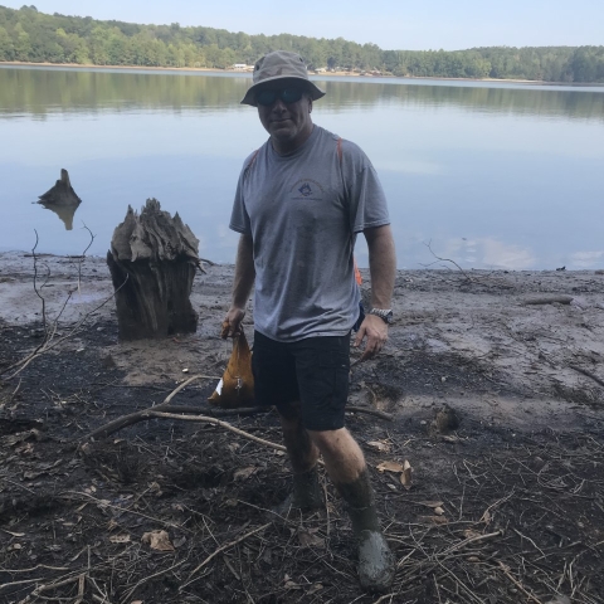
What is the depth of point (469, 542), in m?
3.109
